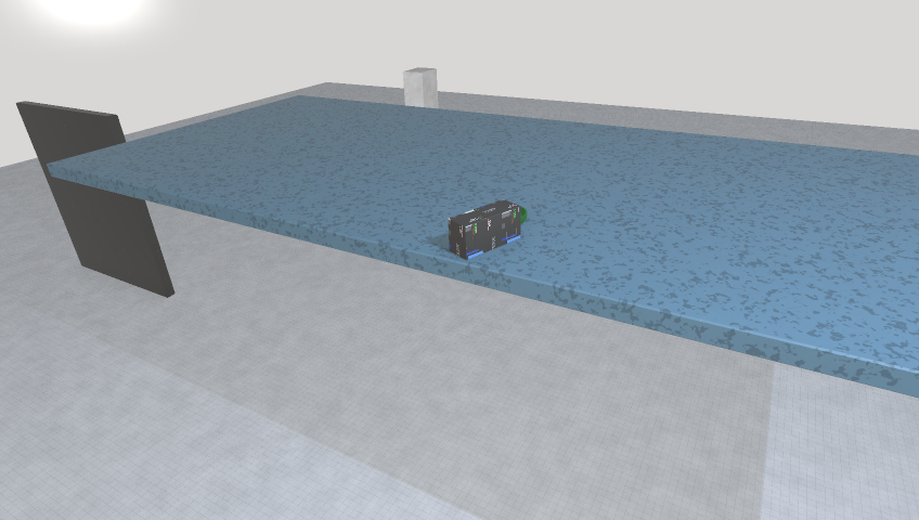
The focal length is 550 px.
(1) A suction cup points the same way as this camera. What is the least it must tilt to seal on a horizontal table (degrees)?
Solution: 62
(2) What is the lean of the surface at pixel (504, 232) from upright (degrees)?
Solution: 0
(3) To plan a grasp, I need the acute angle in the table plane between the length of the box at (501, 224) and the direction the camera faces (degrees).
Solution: 52
